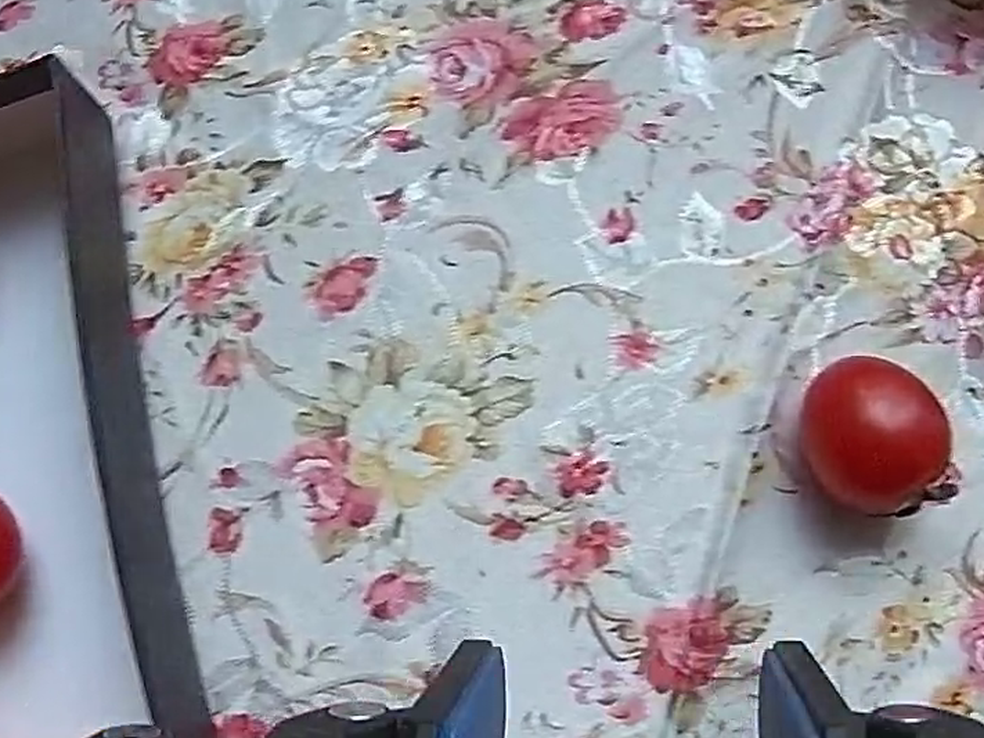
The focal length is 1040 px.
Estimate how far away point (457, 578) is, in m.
0.23
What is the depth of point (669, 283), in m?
0.25
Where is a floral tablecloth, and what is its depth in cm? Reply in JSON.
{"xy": [492, 146], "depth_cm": 25.3}
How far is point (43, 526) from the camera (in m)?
0.22
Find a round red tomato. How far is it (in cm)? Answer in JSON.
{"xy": [871, 432], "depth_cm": 22.3}
